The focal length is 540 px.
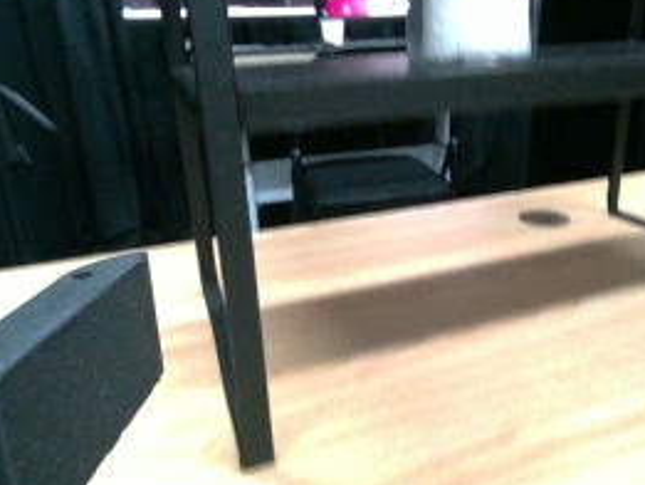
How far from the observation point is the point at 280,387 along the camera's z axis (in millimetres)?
307

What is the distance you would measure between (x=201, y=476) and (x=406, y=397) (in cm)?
11.2

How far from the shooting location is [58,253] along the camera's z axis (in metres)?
1.663

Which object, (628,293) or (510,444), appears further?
(628,293)

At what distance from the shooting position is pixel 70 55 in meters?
1.702

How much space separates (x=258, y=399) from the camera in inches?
10.32

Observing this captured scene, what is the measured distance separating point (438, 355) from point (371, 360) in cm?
4.2

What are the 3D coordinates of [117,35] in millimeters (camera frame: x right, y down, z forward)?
(-636, -644, 1718)

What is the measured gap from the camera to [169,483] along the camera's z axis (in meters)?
0.247

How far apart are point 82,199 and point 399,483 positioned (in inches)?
72.22

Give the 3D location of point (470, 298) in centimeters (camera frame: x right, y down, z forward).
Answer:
(11.2, 4.2, 39.6)

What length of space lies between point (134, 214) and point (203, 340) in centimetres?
165.1

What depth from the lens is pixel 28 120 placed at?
4.476 ft

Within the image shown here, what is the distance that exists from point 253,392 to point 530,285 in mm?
249

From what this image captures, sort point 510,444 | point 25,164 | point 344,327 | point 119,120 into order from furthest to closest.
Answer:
point 119,120, point 25,164, point 344,327, point 510,444

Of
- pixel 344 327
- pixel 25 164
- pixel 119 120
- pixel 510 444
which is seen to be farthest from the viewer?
pixel 119 120

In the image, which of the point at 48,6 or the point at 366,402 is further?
the point at 48,6

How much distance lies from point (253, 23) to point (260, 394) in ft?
5.307

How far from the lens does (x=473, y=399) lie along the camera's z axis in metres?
0.287

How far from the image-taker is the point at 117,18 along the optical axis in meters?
1.708

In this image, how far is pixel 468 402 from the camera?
286 mm

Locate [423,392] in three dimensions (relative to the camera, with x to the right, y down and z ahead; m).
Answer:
(0.057, 0.083, 0.296)
